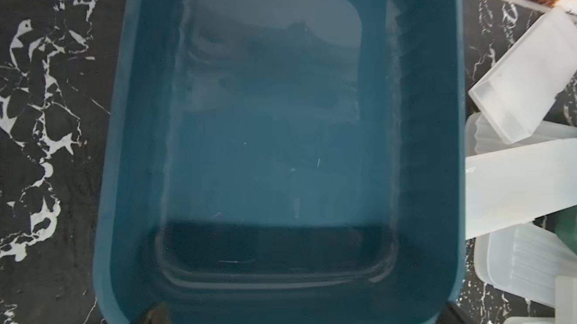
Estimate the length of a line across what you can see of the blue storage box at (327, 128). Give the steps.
True size ~ 25.1 cm
Opposite edges: (109, 128), (462, 128)
Size in pixels = 462 - 109 = 353 px
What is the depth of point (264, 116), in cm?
26.2
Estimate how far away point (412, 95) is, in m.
0.29
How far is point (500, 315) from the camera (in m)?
0.33
